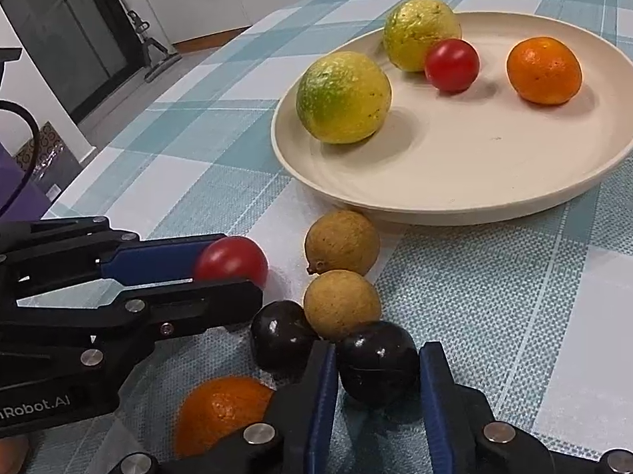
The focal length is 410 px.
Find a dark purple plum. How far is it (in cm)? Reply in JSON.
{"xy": [378, 362], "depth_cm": 11.3}
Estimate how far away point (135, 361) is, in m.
0.101
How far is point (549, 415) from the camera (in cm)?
11.5
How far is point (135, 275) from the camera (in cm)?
14.5
